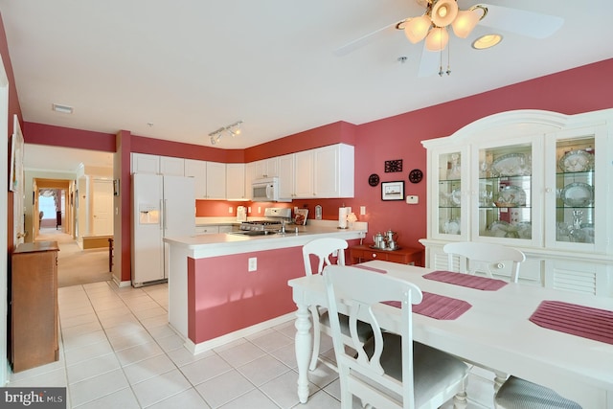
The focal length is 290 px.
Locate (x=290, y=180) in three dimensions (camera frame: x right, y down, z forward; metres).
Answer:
(-0.25, -0.38, 4.52)

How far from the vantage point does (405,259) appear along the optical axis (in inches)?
122

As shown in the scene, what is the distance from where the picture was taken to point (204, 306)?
2.46 m

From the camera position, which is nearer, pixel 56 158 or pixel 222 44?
pixel 222 44

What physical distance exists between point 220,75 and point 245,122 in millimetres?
1375

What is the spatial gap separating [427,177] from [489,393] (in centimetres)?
191

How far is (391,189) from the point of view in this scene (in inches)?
142

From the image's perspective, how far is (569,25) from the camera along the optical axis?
5.88ft

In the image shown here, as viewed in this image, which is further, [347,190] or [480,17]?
[347,190]

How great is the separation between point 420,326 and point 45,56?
3.06 metres

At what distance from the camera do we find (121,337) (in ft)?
8.79

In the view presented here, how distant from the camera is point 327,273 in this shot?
134 cm

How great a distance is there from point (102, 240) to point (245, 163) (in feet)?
17.9

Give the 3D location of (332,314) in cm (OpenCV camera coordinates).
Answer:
(13, 53, 139)

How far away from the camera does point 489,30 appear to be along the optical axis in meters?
1.82

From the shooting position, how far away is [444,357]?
141 centimetres

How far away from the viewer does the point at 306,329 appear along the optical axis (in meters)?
1.77

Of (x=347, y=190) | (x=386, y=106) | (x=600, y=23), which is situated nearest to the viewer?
(x=600, y=23)

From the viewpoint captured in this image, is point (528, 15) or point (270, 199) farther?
point (270, 199)

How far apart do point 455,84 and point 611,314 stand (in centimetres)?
214

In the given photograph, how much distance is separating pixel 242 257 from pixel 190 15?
191 cm

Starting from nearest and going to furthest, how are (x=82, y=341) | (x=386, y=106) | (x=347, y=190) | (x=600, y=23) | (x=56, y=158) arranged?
(x=600, y=23) → (x=82, y=341) → (x=386, y=106) → (x=347, y=190) → (x=56, y=158)

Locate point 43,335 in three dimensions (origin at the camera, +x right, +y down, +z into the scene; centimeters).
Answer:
(-202, 101, 221)
